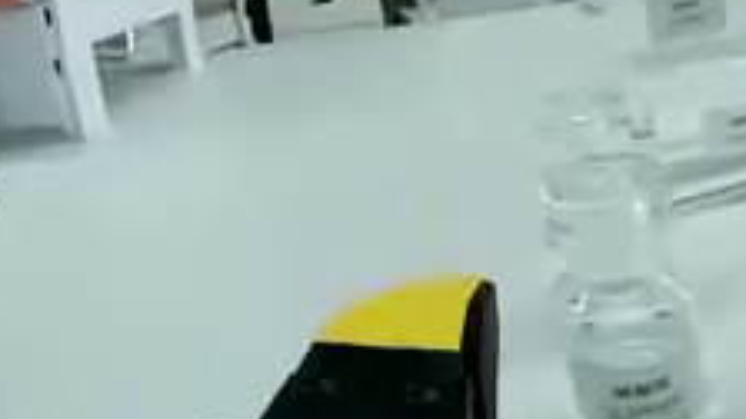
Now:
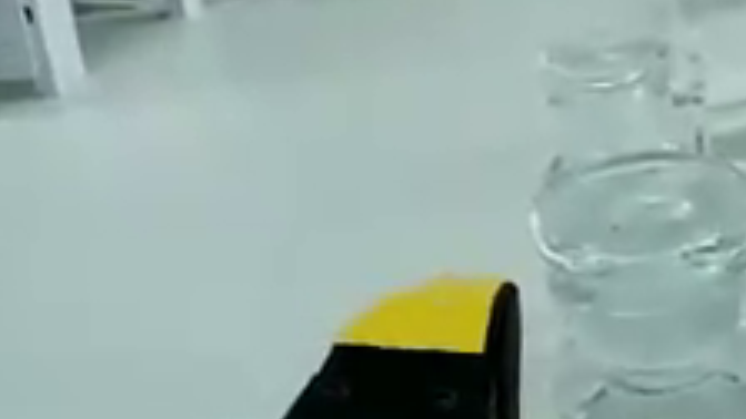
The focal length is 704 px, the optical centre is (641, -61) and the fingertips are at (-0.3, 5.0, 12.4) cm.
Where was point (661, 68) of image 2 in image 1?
[617, 110]
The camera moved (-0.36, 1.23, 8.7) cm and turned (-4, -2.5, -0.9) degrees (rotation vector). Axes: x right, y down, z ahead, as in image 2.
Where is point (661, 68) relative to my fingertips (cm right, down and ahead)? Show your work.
In image 1: (617, 110)
Lens distortion: small
Without the rotation = (617, 110) rotated by (4, 2.5, 0.9) degrees = (646, 58)
Shift in x = 646 - 661 = -15 px
Pixels from centre = 646 - 641 = 5 px
Depth = (focal length · move right - pixels from centre · move ahead) / shift = (704 · (-0.36) - 5 · 8.7) / (-15) = (-253.44 - 43.5) / (-15) = -296.94 / (-15) = 19.8 cm
Right of the camera = (x - centre x) · depth / focal length = (661 - 641) · 19.8 / 704 = 0.6 cm
Down from the camera = (y - centre y) · depth / focal length = (68 - (-61)) · 19.8 / 704 = 3.6 cm
From the fingertips = (right, down, depth) - fingertips = (0.6, 3.6, 19.8) - (-0.3, 5.0, 12.4) = (0.9, -1.4, 7.4) cm
Between the fingers? no
